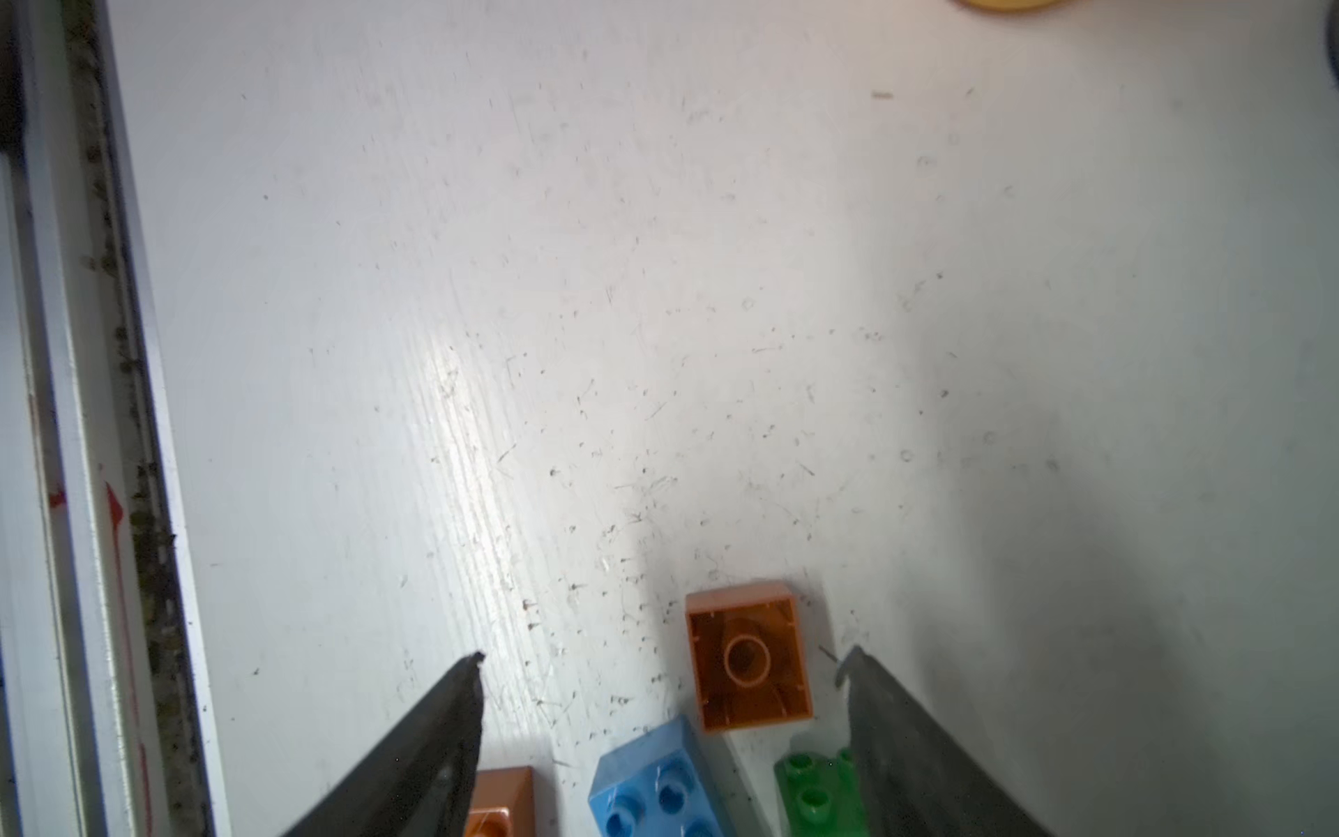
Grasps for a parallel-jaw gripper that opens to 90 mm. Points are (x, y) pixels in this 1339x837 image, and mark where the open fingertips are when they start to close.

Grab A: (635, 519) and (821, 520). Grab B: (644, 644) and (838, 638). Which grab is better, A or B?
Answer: B

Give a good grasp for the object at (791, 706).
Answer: [[657, 653], [825, 627]]

